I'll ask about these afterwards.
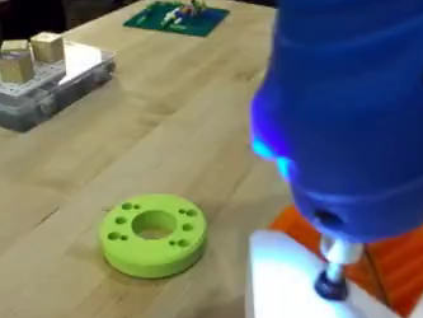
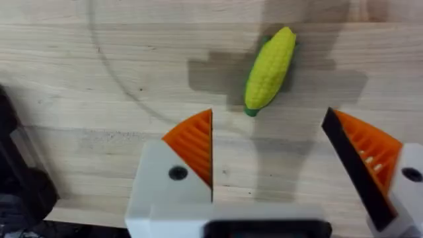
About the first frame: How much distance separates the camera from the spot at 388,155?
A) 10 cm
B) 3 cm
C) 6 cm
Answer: A
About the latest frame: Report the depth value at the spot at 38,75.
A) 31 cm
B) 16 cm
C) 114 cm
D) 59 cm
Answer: A
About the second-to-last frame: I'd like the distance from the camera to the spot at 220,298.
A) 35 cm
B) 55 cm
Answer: A
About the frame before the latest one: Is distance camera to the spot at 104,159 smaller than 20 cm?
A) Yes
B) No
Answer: B
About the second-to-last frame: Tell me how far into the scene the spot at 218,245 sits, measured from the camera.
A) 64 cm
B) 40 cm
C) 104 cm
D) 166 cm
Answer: B
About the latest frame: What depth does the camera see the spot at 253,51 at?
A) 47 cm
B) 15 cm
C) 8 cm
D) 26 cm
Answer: D
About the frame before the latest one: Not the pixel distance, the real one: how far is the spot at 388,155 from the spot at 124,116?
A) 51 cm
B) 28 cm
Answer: A
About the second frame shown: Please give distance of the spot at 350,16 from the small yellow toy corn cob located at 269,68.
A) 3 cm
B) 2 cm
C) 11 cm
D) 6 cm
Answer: C
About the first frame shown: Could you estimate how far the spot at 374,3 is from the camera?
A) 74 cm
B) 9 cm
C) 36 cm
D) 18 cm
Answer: B
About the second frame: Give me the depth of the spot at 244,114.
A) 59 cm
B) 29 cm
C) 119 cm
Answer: B
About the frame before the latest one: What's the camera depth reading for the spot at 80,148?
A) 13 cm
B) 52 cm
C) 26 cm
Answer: B
